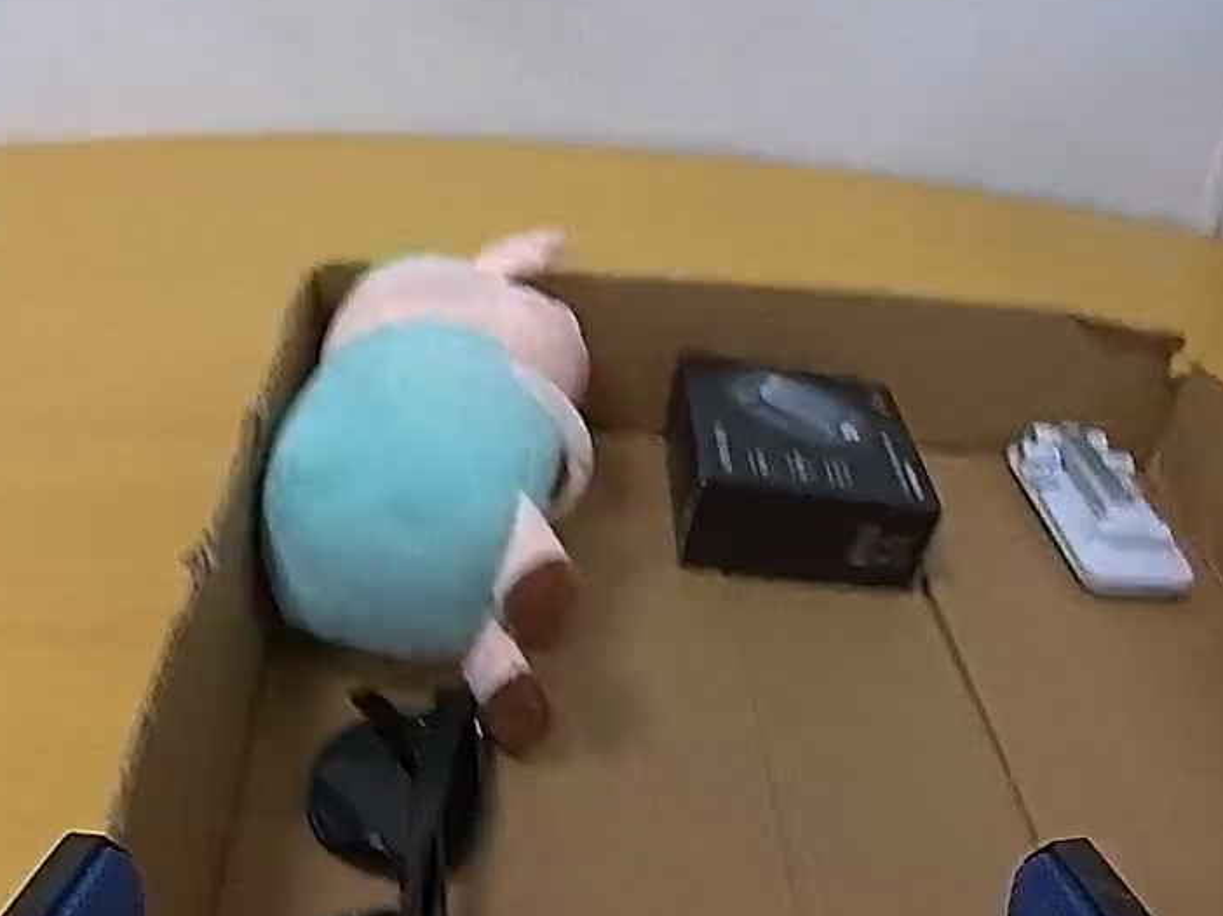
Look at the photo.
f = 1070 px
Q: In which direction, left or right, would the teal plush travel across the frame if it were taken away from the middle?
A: left
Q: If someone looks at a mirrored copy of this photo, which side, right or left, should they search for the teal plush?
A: right
